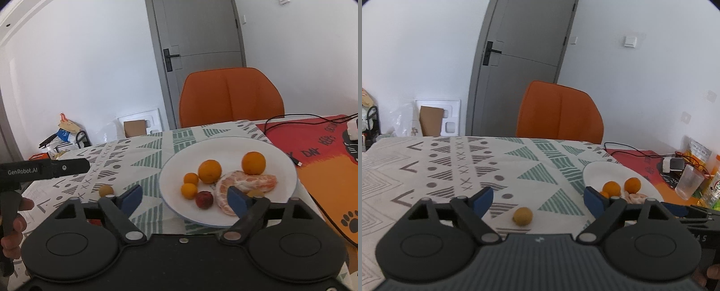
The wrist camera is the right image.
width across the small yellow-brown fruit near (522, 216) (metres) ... 0.03
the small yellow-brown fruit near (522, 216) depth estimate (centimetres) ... 21
